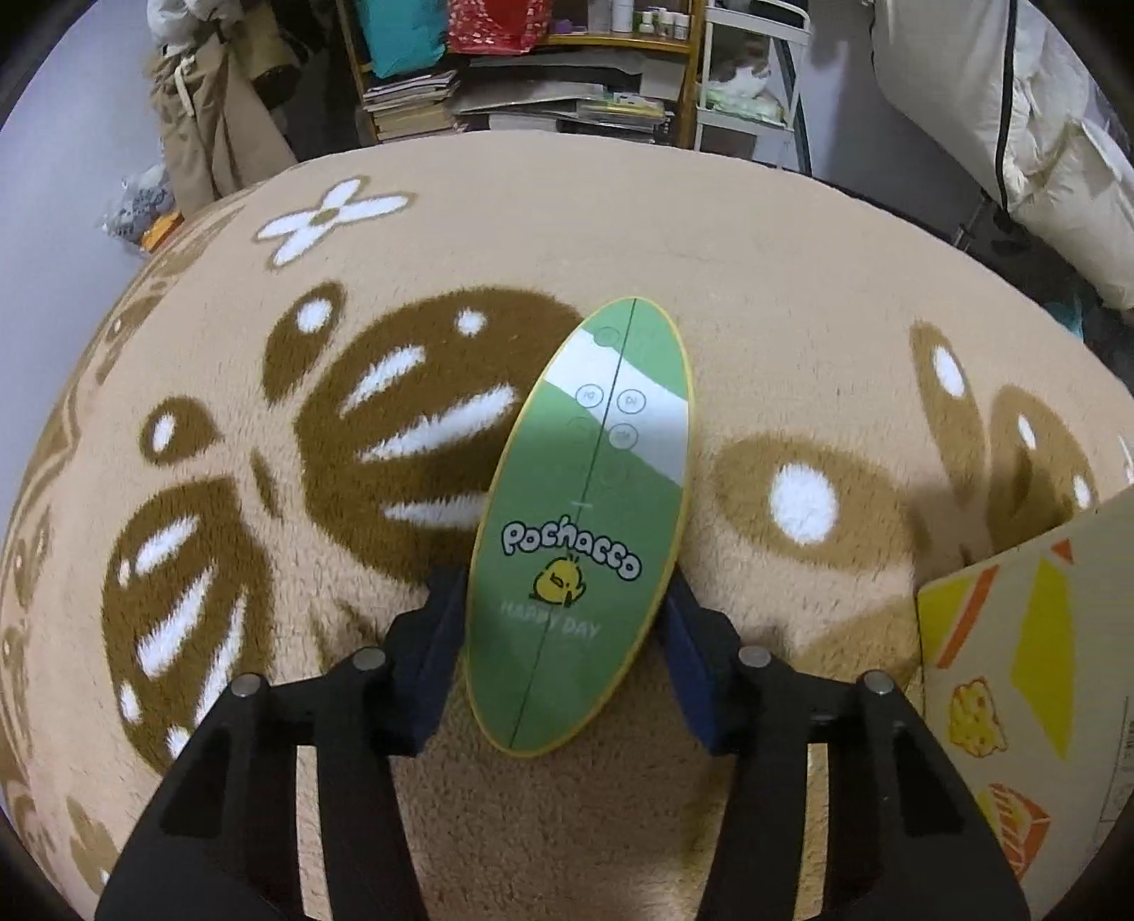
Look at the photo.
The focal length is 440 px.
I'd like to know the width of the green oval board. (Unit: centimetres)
5.0

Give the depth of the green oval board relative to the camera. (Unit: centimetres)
10.6

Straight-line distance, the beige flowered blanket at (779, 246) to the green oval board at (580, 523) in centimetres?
18.5

